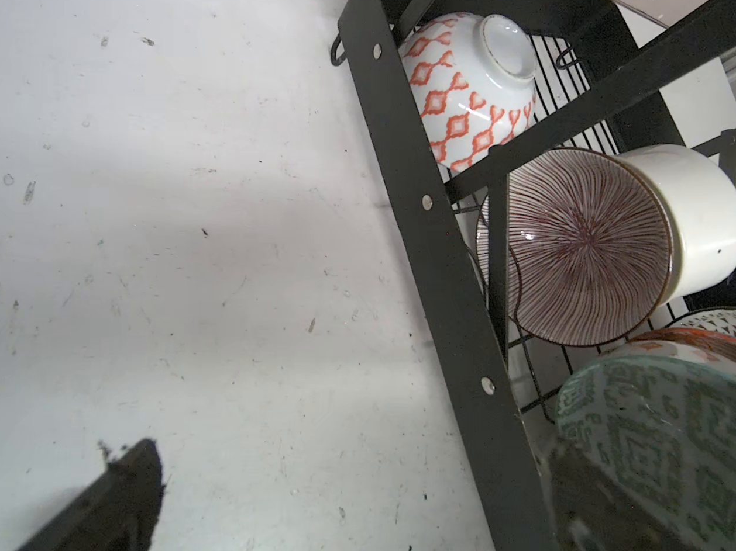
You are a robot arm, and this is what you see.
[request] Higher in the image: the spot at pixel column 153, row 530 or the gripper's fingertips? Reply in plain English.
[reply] The gripper's fingertips are higher in the image.
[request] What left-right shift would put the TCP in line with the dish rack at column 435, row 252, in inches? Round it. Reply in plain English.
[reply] Taken left-right from the claw, the dish rack at column 435, row 252 is located 2 in to the right.
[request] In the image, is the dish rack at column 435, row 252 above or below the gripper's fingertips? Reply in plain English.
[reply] The dish rack at column 435, row 252 appears above the gripper's fingertips in the image.
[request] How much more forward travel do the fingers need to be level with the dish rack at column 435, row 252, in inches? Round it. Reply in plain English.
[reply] To be level with the dish rack at column 435, row 252, the gripper must still advance 5 in.
